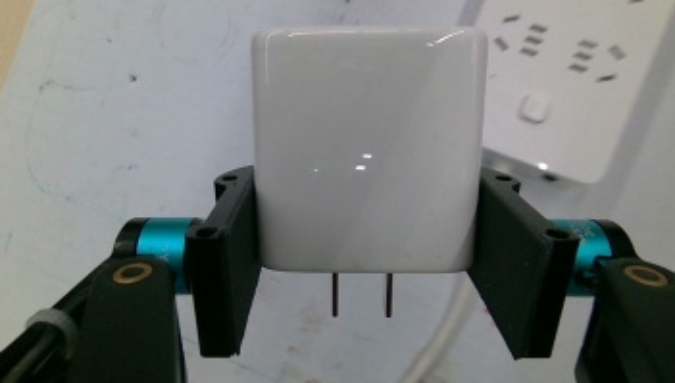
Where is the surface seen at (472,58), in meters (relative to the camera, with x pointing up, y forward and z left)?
(0.027, 0.086, -0.027)

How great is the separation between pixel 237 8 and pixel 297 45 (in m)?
0.208

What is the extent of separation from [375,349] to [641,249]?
0.158 m

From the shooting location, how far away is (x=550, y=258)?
0.071m

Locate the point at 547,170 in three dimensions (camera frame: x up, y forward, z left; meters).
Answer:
(0.011, 0.213, -0.106)

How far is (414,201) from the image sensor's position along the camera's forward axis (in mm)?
91

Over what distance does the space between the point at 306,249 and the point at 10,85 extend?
305 mm

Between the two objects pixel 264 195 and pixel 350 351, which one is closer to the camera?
pixel 264 195

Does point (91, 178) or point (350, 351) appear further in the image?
point (91, 178)

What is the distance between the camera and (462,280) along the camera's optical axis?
0.241m

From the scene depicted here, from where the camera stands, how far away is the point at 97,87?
0.904 ft

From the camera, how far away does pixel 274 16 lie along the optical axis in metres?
0.262

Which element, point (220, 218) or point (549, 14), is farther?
point (549, 14)

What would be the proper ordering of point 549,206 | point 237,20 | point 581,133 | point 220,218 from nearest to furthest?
point 220,218 → point 581,133 → point 549,206 → point 237,20

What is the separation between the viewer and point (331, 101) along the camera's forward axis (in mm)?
87

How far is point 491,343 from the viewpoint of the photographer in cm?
24.0

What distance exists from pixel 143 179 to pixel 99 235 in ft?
0.159

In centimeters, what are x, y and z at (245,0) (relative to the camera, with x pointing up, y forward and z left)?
(12.1, 26.5, 5.9)

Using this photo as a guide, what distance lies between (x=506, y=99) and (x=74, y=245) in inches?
11.11

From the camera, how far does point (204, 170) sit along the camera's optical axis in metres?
0.264

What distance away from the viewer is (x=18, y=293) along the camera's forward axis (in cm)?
27.7

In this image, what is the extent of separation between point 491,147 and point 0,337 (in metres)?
0.339

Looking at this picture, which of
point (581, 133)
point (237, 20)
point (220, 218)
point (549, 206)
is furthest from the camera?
point (237, 20)
